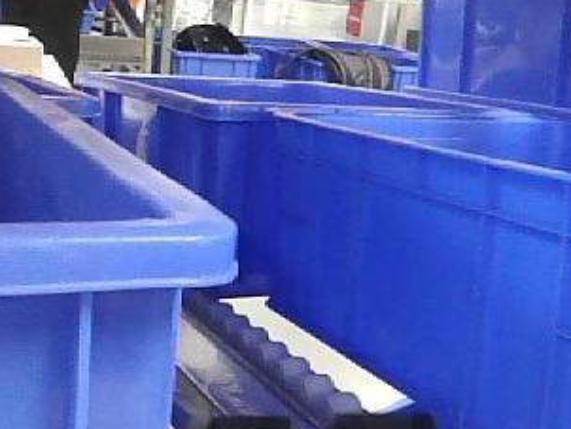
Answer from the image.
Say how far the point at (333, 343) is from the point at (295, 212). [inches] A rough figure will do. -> 4 in.
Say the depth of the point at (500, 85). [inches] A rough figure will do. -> 45 in.
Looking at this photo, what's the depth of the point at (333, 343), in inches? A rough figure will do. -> 26 in.
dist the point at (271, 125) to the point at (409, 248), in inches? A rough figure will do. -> 9 in.
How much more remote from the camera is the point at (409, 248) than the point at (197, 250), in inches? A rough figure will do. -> 12 in.
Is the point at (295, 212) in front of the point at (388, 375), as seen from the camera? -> No.
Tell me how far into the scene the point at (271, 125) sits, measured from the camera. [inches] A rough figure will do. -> 30 in.
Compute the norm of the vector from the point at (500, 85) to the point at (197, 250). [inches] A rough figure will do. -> 37 in.
